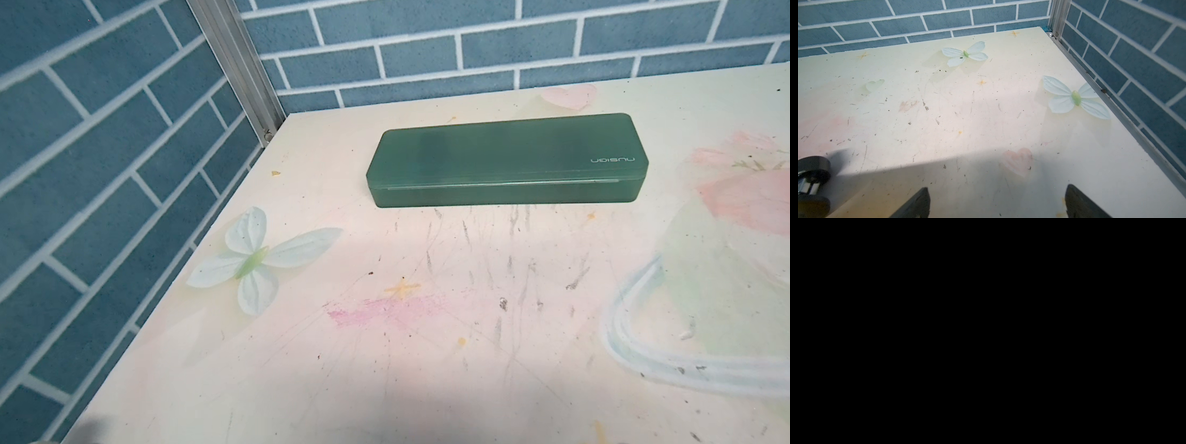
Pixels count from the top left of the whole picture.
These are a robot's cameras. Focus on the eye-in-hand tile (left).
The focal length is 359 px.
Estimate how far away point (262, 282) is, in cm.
26.2
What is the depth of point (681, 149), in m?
0.276
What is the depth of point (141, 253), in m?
0.314
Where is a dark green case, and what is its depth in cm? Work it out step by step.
Pixel: (508, 157)
Endpoints: (370, 163), (647, 157)
Apparent span = sqrt((647 - 370)^2 + (163 - 157)^2) = 277 px
Real span ≈ 20.1 cm
Distance = focal length * real span / apparent span = 359 * 20.1 / 277 = 26.1 cm
